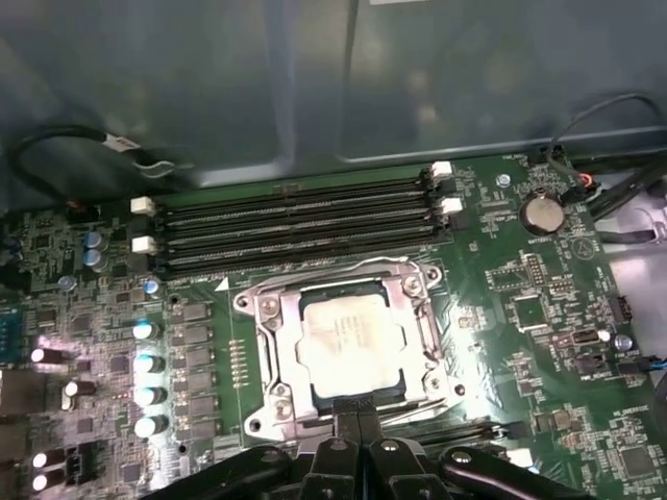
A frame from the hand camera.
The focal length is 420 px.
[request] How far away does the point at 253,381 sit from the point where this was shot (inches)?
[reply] It's 7.4 in away.
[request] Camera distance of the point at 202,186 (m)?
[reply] Approximately 0.216 m.
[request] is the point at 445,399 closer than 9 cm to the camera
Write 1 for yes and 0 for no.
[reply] 0
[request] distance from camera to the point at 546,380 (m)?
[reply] Estimated at 0.196 m.
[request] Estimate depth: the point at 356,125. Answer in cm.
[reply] The depth is 18.9 cm.
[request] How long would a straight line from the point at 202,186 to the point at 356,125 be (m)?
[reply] 0.087 m
